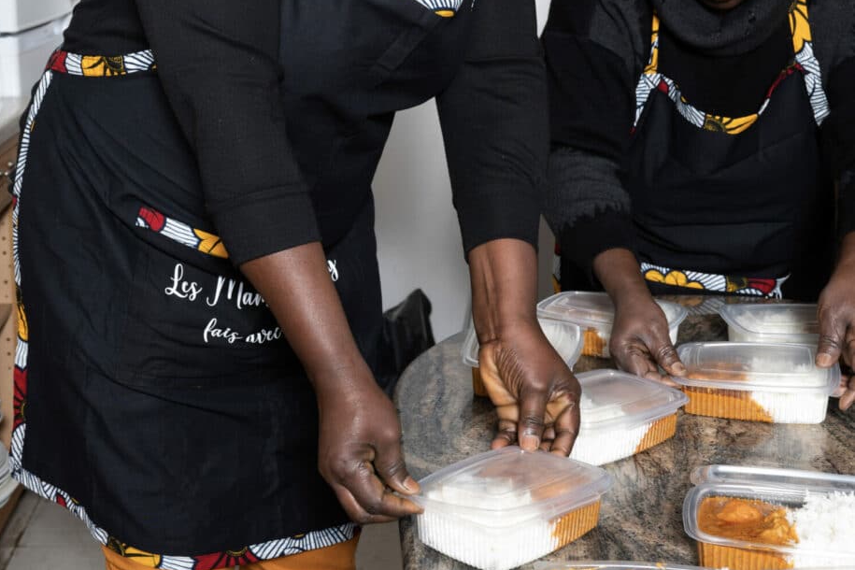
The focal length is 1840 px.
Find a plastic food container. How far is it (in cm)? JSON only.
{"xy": [507, 505], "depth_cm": 156.3}
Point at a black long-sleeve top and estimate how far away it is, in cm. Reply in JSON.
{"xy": [229, 4], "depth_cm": 156.7}
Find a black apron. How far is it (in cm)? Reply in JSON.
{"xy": [170, 292], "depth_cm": 179.7}
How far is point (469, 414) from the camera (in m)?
1.846
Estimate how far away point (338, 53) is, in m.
1.722
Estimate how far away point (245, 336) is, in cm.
183.3
